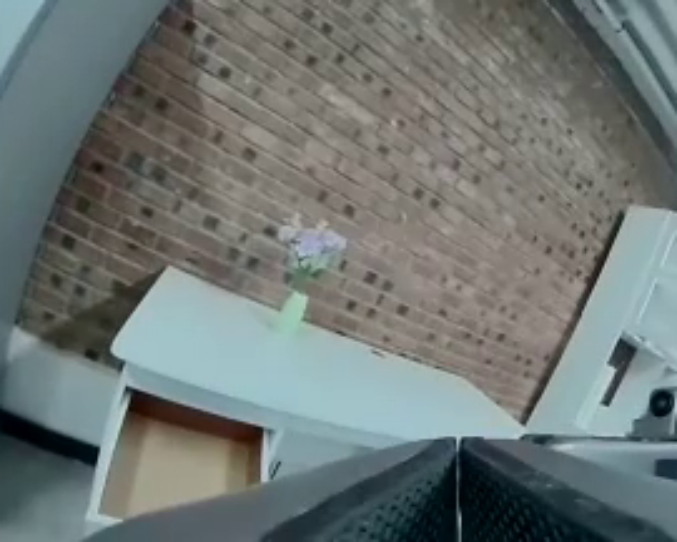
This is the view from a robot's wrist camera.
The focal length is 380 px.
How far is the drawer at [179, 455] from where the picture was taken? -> 31.3 inches.
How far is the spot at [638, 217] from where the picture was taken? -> 63.6 inches.
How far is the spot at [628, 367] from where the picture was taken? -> 76.8 inches.
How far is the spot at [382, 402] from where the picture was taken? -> 38.2 inches.
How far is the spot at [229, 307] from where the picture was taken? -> 45.5 inches.
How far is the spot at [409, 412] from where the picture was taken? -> 38.7 inches.
